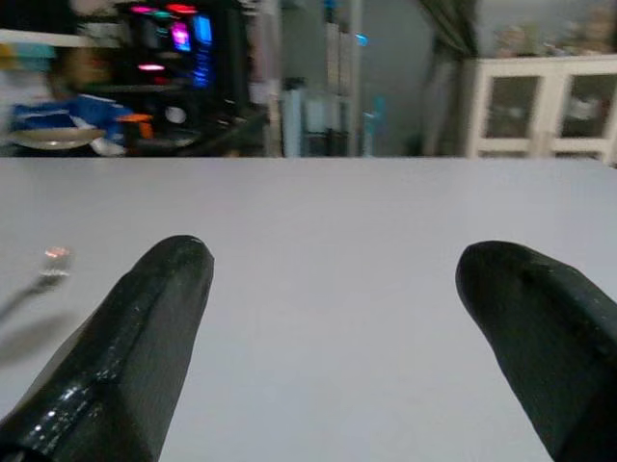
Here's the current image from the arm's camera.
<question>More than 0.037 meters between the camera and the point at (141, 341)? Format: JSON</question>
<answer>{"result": true}</answer>
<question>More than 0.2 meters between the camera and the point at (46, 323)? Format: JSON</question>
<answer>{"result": true}</answer>
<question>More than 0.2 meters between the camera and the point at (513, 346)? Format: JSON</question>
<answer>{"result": false}</answer>
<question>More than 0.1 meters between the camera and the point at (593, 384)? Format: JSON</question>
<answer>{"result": false}</answer>
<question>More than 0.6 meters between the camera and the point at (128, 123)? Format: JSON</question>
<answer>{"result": true}</answer>
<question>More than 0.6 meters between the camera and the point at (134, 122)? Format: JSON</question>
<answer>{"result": true}</answer>
